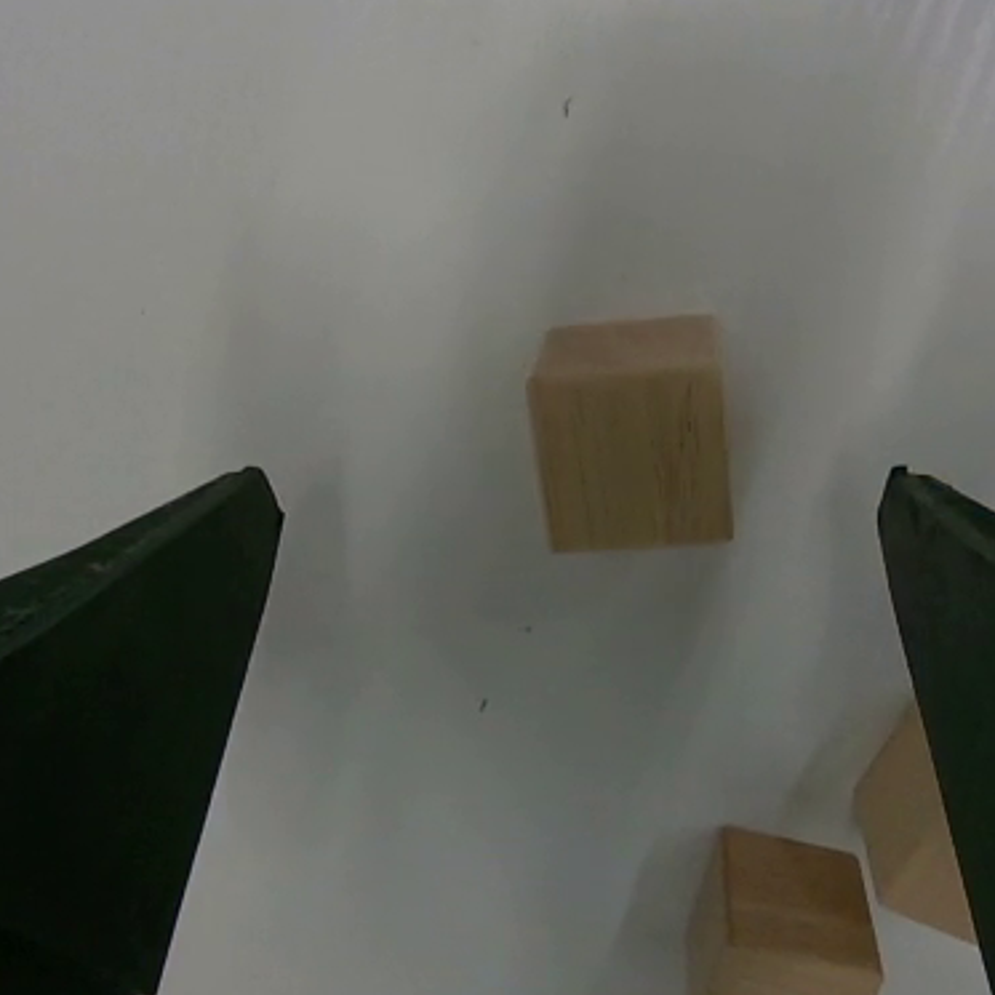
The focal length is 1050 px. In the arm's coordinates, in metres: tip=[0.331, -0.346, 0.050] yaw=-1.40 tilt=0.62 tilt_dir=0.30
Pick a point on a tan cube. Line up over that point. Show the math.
Tan cube: pixel (630, 430)
Going straight down, the gripper lands at: (583, 470)
Offset right in the image ≈ 0.007 m
Offset up in the image ≈ 0.007 m
Image right, in the arm's axes = (cos(yaw), sin(yaw)) = (cos(-1.40), sin(-1.40)) = (0.170, -0.985)
Image up, in the arm's axes = (-sin(yaw), cos(yaw)) = (0.985, 0.170)
Move = offset right × image right + offset up × image up = 0.007 × (0.170, -0.985) + 0.007 × (0.985, 0.170) = (0.008, -0.006) m
New position = tip + move = (0.331, -0.346) + (0.008, -0.006) = (0.339, -0.352) m
Length of the move = √(0.008² + (-0.006)²) = 0.010 m
Lined up already (within 0.02 m)? 0.010 < 0.02, so yes
